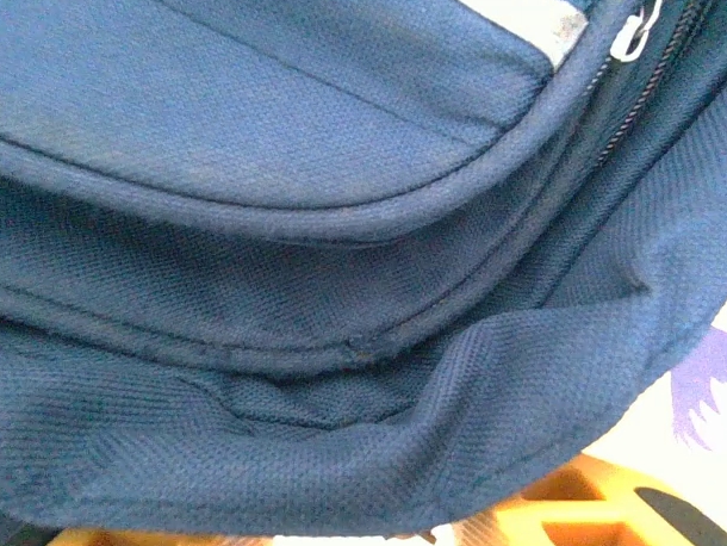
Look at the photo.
Q: what depth is the surface at [378, 482] at
(A) 111 mm (B) 64 mm (C) 195 mm (D) 342 mm
A: B
Q: depth from camera for the surface at [290, 482]
(A) 112 mm (B) 61 mm
A: B
Q: Between the surface at [19, 395] and the surface at [526, 228], what's closest to the camera?
(A) the surface at [19, 395] (B) the surface at [526, 228]
A: A
Q: Camera-to-surface at [491, 159] range?
(A) 79 mm (B) 41 mm
A: A
Q: Is the surface at [377, 486] more distant from the camera than 40 mm?
(A) No (B) Yes
A: B
Q: Where along the depth axis is the surface at [130, 284], counting from the camera?
(A) 81 mm (B) 51 mm
A: A
